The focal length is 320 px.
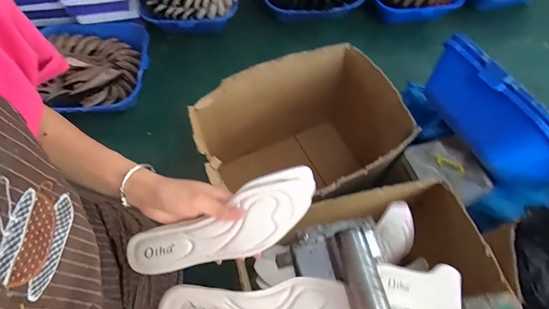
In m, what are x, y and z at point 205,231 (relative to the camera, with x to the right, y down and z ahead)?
(-0.079, 0.088, 0.366)

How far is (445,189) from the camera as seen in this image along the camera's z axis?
0.90 m

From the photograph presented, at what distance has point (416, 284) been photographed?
42.0 cm

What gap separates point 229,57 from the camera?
179.9 cm

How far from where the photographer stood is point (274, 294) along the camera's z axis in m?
0.38

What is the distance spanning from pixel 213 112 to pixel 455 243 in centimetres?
87.8

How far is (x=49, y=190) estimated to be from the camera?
262 mm

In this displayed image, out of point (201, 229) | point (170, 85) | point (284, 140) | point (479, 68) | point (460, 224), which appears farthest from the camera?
point (170, 85)

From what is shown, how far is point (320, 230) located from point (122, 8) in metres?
1.69

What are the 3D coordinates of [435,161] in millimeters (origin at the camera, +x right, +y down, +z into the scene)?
(572, 23, 1133)

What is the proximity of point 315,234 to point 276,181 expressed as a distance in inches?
4.43

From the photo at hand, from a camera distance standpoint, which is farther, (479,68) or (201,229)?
(479,68)

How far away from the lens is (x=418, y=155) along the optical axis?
3.777 ft

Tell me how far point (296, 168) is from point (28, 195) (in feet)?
0.83

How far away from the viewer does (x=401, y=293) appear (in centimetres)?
40.5

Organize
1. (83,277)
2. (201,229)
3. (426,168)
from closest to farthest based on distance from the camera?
(83,277) → (201,229) → (426,168)

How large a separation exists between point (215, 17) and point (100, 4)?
22.68 inches

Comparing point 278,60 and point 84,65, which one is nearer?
point 278,60

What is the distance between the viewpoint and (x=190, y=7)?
1674 millimetres

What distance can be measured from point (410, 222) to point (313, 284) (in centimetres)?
27.3

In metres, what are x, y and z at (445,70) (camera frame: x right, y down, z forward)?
(0.640, -0.315, 1.197)

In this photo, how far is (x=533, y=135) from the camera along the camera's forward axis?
3.053 feet

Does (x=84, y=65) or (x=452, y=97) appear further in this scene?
(x=84, y=65)
